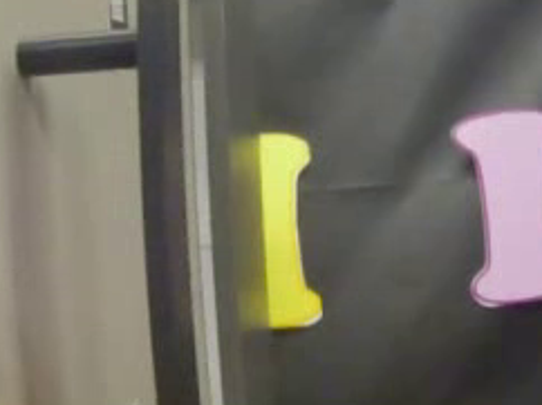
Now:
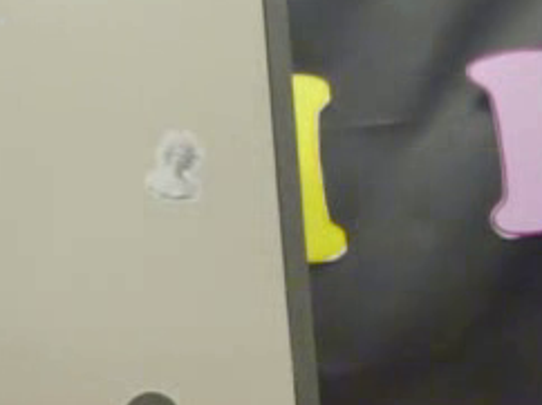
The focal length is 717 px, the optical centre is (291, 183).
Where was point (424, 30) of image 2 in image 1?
[410, 87]
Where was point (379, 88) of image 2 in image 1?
[361, 149]
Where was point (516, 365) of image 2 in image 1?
out of view
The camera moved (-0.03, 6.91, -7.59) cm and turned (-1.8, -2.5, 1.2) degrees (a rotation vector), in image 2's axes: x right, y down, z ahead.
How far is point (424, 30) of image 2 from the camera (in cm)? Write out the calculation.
Match in image 1: (410, 87)
Lens distortion: too large to triangulate
Depth by eye ≈ 103.0 cm
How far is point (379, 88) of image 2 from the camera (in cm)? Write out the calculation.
Match in image 1: (361, 149)
Lens distortion: too large to triangulate
Depth by eye ≈ 103.8 cm
